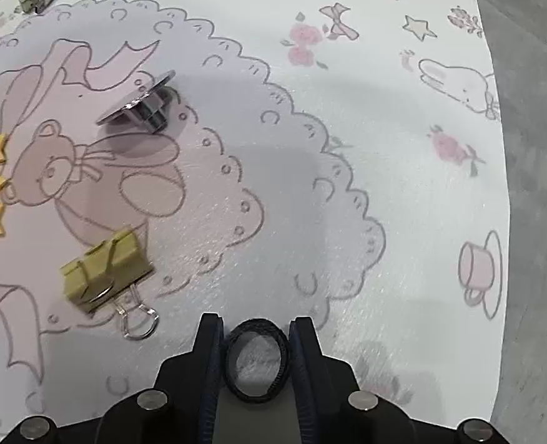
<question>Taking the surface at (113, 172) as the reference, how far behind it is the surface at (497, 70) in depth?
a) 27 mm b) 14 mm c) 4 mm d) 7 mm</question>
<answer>a</answer>
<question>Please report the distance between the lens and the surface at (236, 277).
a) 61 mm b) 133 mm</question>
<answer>b</answer>
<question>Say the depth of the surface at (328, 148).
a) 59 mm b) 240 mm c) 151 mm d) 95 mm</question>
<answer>c</answer>
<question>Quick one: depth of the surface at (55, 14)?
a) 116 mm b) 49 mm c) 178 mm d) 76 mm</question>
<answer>c</answer>
